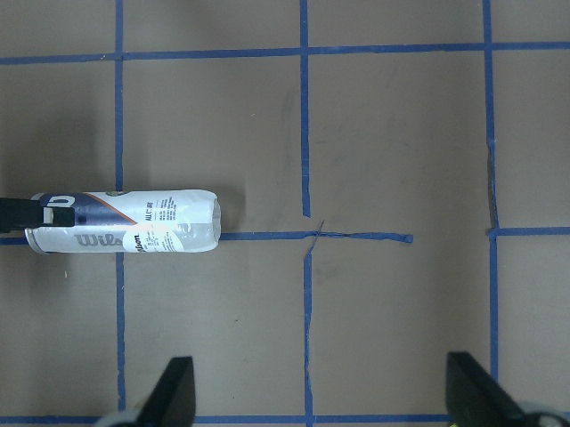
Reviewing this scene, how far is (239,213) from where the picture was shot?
1.768 feet

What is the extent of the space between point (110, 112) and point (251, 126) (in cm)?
18.6

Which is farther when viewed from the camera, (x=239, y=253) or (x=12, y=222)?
(x=239, y=253)

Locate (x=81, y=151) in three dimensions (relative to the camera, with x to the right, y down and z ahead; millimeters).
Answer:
(-269, -84, 543)

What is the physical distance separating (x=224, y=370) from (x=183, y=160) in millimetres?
279

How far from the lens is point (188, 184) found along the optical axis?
54.1 centimetres

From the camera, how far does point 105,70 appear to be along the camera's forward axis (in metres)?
0.544

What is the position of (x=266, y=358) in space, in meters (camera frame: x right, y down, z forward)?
(-0.025, 0.187, 0.536)

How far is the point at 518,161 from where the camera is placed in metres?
0.530

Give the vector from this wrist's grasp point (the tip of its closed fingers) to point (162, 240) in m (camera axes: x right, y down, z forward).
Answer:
(-0.154, -0.028, 0.314)

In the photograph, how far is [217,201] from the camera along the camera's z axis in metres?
0.540

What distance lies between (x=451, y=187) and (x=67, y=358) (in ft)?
1.804

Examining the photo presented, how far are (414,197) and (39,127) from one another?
500 millimetres

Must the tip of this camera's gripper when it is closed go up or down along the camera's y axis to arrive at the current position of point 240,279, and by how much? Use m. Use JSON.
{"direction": "down", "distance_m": 0.026}

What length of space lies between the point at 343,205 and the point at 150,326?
298 mm

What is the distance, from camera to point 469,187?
1.744 ft

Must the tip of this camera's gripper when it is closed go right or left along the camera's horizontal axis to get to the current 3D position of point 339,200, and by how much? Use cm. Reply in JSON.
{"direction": "right", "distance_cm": 5.7}

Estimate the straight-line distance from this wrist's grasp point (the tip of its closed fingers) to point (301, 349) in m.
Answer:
0.392

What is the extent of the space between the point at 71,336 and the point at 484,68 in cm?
64.1

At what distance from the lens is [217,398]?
0.537m

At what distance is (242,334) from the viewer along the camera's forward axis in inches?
21.14

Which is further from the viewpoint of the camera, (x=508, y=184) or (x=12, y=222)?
(x=508, y=184)

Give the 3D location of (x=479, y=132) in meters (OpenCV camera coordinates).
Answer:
(0.249, -0.107, 0.532)

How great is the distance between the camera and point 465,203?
0.532 meters

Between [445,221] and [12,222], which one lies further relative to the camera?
[445,221]
